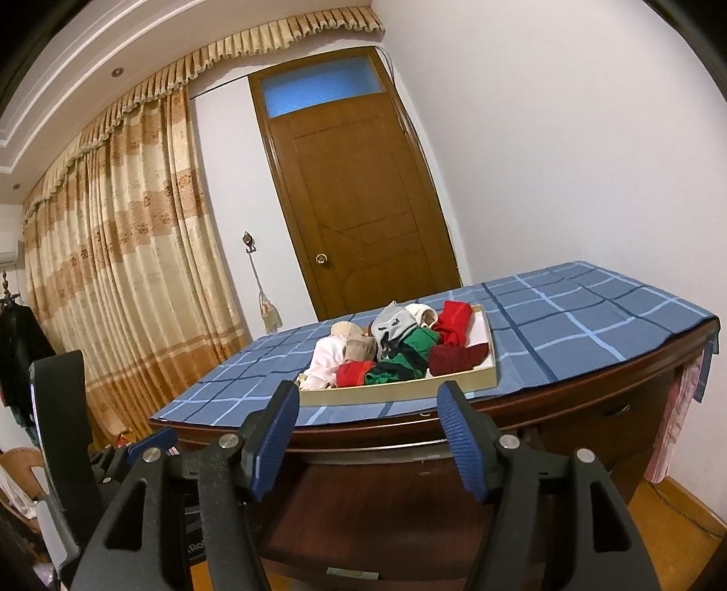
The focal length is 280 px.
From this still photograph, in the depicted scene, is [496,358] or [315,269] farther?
[315,269]

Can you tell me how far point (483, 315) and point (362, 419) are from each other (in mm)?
310

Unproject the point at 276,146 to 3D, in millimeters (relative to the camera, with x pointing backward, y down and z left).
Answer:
(-1434, -1032, 549)

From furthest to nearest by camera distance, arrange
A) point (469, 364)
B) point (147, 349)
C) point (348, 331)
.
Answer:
1. point (147, 349)
2. point (348, 331)
3. point (469, 364)

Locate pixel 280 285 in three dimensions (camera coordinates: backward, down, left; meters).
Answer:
(-1.655, -0.177, 0.524)

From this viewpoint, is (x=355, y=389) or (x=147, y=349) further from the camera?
(x=147, y=349)

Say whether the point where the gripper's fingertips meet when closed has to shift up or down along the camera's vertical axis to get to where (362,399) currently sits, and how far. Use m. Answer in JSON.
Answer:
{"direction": "down", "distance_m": 0.082}

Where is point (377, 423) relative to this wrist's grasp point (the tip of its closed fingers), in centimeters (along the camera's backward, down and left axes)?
(-20.0, 9.8, -1.2)

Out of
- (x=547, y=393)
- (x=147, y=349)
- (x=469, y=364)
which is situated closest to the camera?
(x=547, y=393)

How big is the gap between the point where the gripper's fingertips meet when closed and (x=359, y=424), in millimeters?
229

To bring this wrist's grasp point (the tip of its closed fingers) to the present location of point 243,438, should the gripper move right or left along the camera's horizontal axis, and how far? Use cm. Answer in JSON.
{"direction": "left", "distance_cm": 4.2}

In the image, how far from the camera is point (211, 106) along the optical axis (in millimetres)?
1311

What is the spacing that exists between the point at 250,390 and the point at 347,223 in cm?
125.7

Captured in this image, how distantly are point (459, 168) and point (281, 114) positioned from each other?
3.838ft

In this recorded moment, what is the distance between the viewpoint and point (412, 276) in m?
1.696

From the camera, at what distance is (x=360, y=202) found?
5.150 feet

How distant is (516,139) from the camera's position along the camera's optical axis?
0.701 metres

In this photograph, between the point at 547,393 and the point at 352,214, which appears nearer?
the point at 547,393

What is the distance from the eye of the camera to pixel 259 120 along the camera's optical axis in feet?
4.552

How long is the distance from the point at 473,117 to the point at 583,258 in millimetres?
725

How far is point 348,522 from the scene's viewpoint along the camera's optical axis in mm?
305

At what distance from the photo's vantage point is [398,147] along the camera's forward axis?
151.0 centimetres

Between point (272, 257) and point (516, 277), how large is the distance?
1349mm

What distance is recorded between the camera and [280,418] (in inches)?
3.67

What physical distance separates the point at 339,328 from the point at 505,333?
31.9 centimetres

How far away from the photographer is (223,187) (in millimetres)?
1467

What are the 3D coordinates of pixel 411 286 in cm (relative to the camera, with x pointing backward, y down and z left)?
(-171.0, -17.3, -27.9)
